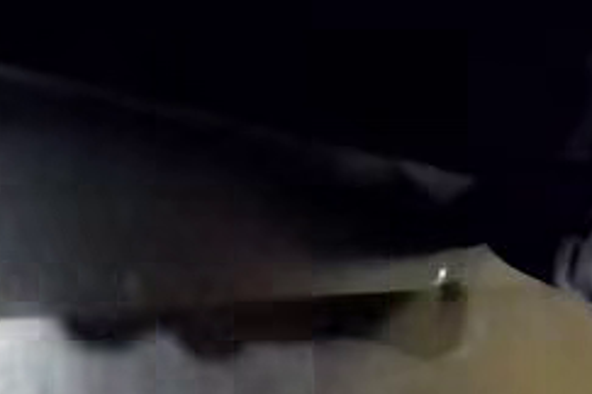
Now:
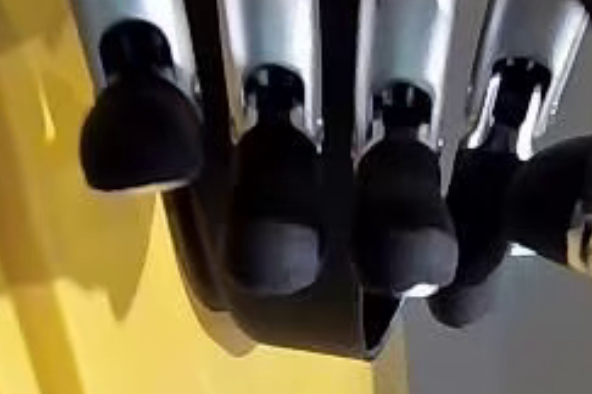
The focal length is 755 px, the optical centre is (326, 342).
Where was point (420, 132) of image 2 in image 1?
moved
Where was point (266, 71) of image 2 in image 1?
moved
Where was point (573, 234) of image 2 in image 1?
on the gripper
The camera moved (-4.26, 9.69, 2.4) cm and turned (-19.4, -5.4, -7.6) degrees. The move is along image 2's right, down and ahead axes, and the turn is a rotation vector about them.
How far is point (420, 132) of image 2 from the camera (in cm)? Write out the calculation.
Same point in image 1: it moved, so can't triangulate
Depth by eye ~ 12.4 cm
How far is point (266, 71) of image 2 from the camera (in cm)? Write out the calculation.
Same point in image 1: it moved, so can't triangulate
Depth by eye ~ 11.5 cm
